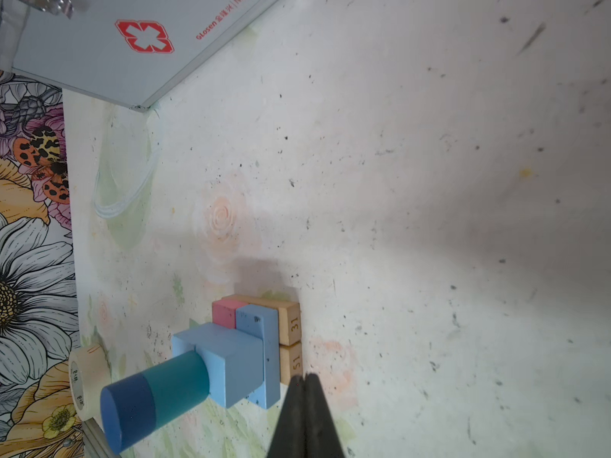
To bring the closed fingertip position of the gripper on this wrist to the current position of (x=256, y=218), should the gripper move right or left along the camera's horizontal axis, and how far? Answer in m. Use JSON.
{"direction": "left", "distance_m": 0.038}

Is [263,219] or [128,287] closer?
[263,219]

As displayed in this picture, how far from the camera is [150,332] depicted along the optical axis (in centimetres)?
33.6

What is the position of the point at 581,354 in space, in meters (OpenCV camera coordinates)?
(0.109, 0.046, 0.100)

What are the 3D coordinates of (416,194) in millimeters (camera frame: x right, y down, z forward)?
(58, -16, 136)

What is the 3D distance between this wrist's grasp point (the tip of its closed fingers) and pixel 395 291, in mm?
76

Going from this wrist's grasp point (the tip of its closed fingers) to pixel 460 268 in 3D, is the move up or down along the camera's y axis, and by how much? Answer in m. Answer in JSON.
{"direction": "up", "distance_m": 0.037}

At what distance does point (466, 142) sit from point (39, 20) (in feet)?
0.934

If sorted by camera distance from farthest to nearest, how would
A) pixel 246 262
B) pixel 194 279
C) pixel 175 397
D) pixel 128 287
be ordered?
pixel 128 287 > pixel 194 279 > pixel 246 262 > pixel 175 397

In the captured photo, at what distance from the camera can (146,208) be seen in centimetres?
32.8

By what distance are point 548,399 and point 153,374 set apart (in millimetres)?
189

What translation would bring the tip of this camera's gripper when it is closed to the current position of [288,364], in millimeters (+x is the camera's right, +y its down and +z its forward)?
(-10, 32, 81)

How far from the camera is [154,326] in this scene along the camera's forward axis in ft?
1.073

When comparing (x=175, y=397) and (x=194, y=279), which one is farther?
(x=194, y=279)

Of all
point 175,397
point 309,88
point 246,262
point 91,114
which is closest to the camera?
point 175,397

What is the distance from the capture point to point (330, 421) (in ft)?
0.224

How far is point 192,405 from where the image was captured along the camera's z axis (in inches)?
5.68

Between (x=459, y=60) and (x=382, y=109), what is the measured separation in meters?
0.038

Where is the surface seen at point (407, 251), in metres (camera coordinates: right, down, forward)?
(0.055, 0.012, 0.139)

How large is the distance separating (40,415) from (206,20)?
2.585 ft

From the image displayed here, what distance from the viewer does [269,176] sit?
0.651 feet

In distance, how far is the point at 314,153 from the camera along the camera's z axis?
0.569ft

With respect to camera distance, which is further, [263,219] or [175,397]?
[263,219]

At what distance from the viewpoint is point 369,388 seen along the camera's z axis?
153mm

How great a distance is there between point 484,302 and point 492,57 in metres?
0.102

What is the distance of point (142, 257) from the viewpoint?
0.341 m

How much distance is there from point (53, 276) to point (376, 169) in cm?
72.9
